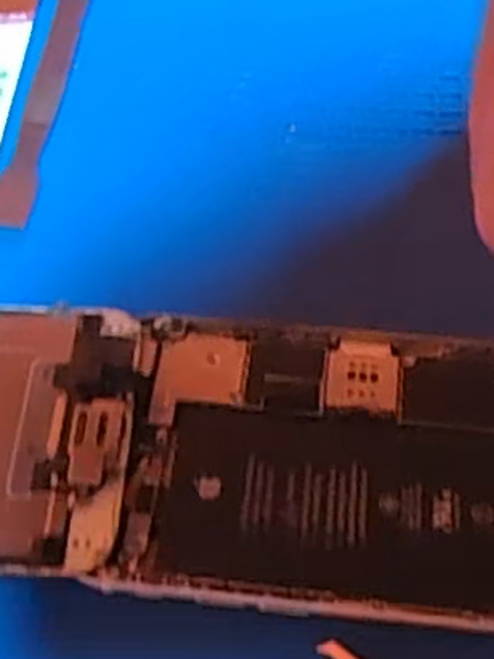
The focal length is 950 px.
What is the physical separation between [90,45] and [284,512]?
0.567ft

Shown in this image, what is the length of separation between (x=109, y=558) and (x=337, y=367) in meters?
0.066

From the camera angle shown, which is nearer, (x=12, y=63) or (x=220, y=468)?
(x=220, y=468)

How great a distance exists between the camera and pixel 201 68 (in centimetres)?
29.4

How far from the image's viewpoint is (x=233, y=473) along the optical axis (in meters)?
0.207

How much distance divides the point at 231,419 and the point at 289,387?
1.5 centimetres

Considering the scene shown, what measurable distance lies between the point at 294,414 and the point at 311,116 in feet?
0.341

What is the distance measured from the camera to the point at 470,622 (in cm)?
18.6

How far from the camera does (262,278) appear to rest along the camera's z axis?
9.76 inches

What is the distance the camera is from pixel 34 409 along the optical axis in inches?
8.34

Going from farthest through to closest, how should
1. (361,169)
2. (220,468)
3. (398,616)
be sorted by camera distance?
(361,169), (220,468), (398,616)

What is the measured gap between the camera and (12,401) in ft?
0.699

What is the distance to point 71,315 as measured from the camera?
0.227 meters

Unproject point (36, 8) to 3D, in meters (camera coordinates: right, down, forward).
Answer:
(-0.070, -0.107, 0.311)

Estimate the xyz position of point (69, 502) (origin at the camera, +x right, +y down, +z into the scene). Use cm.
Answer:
(-3.7, 3.6, 19.9)

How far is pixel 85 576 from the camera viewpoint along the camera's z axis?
19.3cm

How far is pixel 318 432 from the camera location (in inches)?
8.41

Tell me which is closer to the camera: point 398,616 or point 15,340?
point 398,616

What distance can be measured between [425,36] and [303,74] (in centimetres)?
4.2

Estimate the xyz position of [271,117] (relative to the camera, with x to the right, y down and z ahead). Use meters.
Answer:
(0.007, -0.063, 0.280)

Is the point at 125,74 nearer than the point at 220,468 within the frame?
No

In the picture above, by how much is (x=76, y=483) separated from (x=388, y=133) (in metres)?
0.138

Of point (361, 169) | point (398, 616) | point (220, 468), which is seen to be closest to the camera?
point (398, 616)
